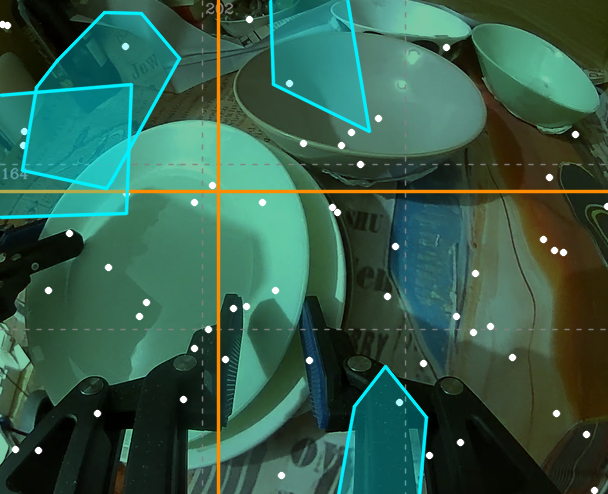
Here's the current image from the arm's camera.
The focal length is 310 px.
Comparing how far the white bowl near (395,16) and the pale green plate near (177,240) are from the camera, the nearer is the pale green plate.
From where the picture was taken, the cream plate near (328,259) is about 0.132 metres away.
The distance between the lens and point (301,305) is 0.114 metres.
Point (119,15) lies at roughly 0.235 metres from the camera.
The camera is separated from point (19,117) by 0.243 metres.
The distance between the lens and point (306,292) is 0.117 metres.
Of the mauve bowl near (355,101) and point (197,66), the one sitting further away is point (197,66).
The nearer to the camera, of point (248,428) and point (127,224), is point (248,428).
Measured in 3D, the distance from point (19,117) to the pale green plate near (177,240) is 0.352 metres.
